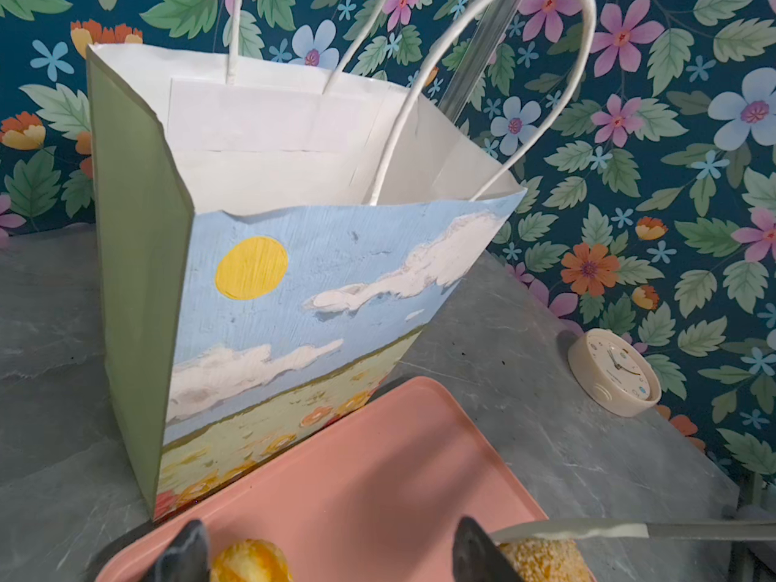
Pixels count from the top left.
> How do I reposition the tool tip sideways and up or down so it's aimed at the bag at pixel <310, 291>? In inches, please.
left: 0.3 inches / up: 0.3 inches
> The bag at pixel <310, 291>: still ahead of the fingertips after they advance 2 inches in the direction they face?
yes
